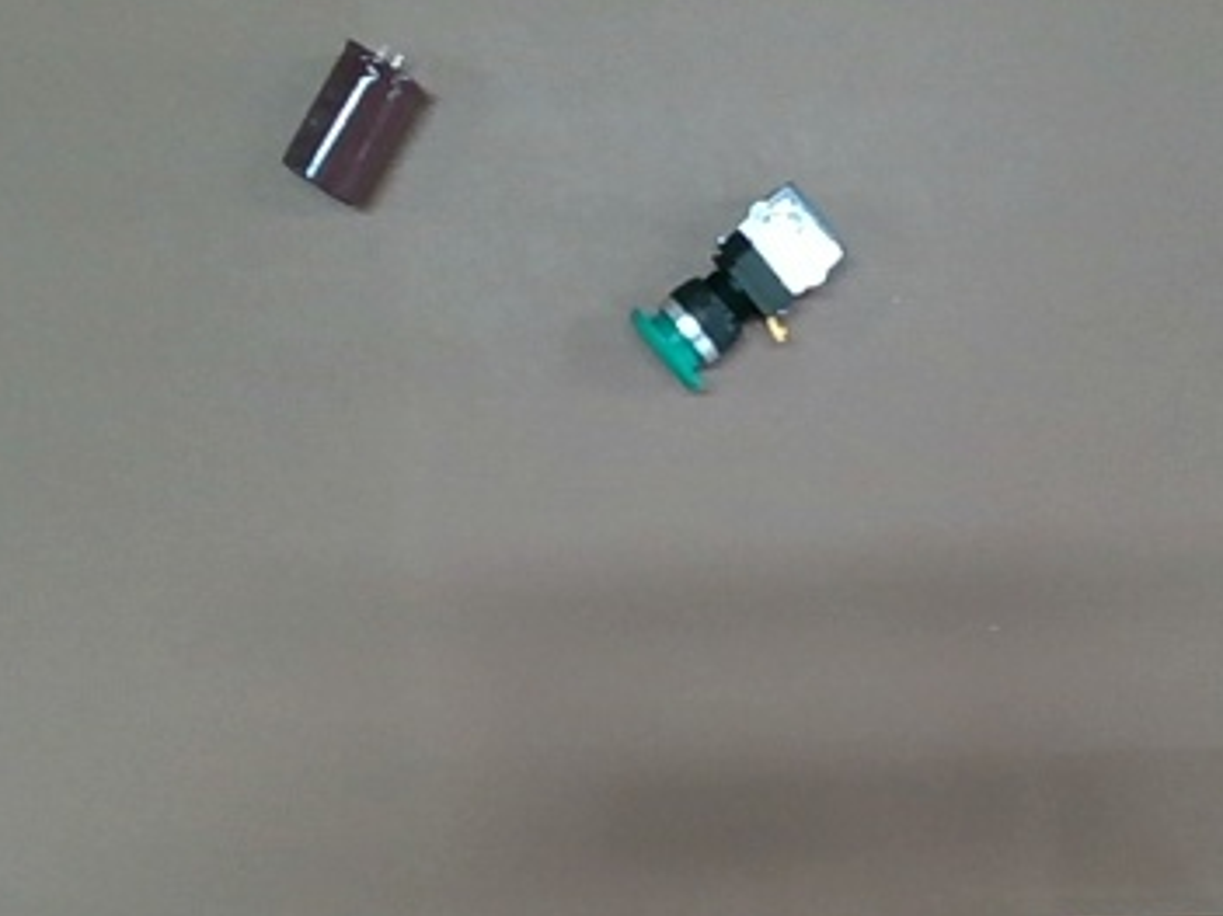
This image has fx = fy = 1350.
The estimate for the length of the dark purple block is 58 mm.
